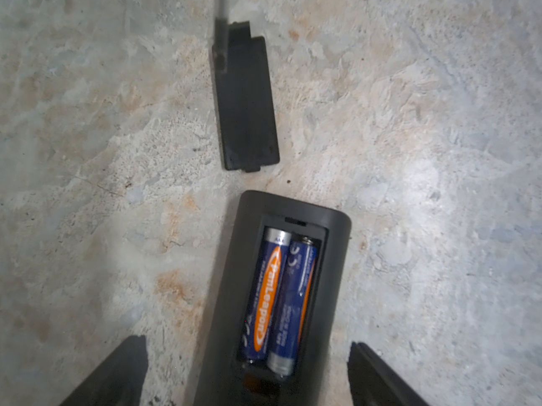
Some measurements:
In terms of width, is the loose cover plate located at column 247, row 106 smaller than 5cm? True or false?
True
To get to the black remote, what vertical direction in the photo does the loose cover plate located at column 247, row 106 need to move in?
down
